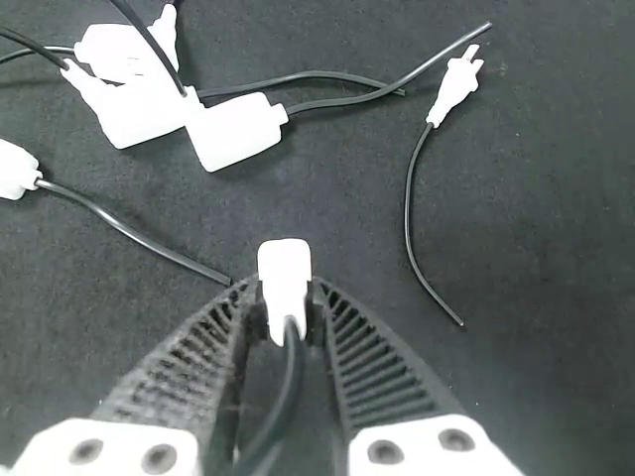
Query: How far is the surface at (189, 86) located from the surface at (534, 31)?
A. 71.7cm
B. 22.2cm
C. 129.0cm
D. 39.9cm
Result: B
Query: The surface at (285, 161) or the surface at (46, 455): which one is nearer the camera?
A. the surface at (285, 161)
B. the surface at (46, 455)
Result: B
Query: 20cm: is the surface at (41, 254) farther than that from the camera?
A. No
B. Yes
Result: B
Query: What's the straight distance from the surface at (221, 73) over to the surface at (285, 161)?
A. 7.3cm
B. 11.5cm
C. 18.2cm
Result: A
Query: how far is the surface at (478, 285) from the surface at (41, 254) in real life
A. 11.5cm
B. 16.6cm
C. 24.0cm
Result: C
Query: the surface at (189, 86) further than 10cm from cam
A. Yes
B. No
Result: A
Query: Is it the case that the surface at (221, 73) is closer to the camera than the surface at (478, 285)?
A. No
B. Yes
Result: A
